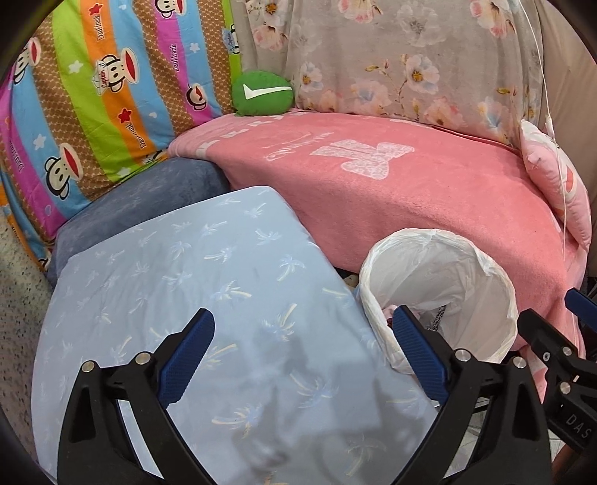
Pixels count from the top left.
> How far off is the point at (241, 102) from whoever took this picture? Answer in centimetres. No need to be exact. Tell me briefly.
The camera is 107cm from the point at (241, 102).
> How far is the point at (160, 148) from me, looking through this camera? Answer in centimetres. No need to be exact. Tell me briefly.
Roughly 89cm from the viewpoint.
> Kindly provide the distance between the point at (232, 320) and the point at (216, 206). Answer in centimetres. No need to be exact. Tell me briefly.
Around 31cm, point to point.
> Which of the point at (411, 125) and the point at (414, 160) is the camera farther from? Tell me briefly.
the point at (411, 125)
